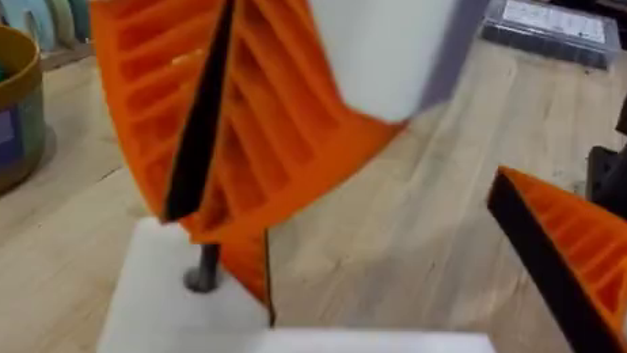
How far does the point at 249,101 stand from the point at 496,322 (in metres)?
0.31

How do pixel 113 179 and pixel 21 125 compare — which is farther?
pixel 113 179

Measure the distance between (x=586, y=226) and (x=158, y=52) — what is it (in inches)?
5.03

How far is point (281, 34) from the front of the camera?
0.11 m

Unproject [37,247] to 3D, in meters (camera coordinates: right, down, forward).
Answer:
(-0.201, 0.052, 0.344)

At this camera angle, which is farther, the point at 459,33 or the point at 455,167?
the point at 455,167

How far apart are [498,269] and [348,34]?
1.181ft

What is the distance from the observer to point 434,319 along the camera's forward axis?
36.0 cm

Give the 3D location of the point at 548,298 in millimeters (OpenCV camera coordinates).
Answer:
(65, 34, 146)

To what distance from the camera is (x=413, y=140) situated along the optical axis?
0.54 m

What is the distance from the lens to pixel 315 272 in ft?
1.23

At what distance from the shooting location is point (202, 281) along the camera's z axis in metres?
0.12

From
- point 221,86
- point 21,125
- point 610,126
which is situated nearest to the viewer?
point 221,86

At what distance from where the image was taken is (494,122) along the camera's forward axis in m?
0.60

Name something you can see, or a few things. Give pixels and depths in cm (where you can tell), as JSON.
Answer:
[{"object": "wedge", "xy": [242, 273]}, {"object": "white mount", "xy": [175, 314], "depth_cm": 10.0}, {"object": "thin metal pin", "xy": [202, 268], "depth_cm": 12.2}]

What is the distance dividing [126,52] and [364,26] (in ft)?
0.23

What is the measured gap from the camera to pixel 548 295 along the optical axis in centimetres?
14.6

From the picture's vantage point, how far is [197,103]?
0.12 m
